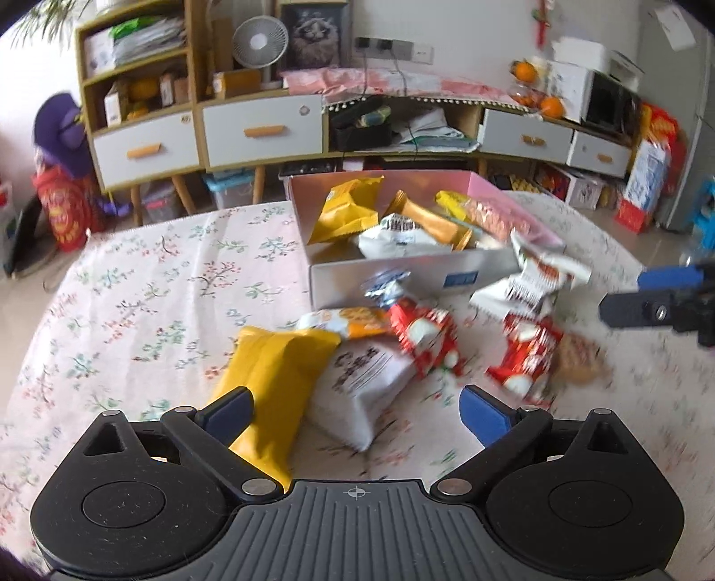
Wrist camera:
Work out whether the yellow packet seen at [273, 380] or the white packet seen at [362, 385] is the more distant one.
The white packet is further.
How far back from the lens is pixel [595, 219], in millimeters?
The depth is 1237mm.
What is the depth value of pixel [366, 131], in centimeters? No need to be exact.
Pixel [366, 131] sits about 93cm away.
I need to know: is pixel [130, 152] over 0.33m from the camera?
Yep.
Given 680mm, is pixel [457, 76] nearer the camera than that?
Nope.
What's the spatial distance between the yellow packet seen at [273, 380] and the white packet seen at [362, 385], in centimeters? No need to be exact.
That's roughly 6cm.
